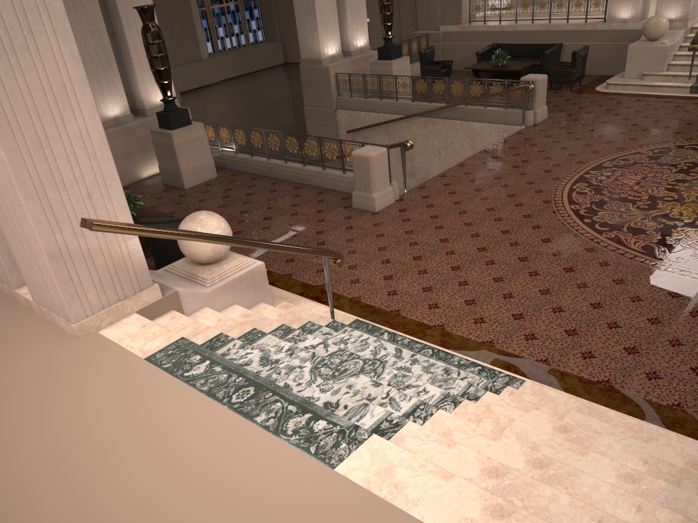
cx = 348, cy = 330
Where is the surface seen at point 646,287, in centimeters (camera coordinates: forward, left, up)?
(609, -302, 44)

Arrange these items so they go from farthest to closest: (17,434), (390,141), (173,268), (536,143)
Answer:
(390,141), (536,143), (173,268), (17,434)

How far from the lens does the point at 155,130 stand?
1017cm

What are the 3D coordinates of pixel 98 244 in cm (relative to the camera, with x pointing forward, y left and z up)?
(440, 184, 63)

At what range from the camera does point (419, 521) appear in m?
2.76

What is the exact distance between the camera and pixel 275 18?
67.7 feet

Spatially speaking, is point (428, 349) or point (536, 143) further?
point (536, 143)

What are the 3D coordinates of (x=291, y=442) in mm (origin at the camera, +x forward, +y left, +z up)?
(3295, 316, -618)

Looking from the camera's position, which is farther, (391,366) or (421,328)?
(421,328)

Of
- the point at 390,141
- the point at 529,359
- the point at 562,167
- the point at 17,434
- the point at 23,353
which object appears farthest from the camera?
the point at 390,141

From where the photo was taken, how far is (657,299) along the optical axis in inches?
231

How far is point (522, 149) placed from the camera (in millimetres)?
10251

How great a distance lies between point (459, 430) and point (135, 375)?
2153 millimetres

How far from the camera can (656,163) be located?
356 inches

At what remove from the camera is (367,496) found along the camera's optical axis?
9.59ft

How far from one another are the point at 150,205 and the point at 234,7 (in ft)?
44.2

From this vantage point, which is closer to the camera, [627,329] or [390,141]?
[627,329]

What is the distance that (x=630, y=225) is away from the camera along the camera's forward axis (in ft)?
24.1

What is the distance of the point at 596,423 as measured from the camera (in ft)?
13.5

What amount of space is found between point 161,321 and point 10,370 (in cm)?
113

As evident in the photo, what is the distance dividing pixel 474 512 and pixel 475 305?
3621 mm

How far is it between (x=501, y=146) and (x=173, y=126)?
18.4 ft

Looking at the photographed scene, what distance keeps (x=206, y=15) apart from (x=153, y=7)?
11.5 m
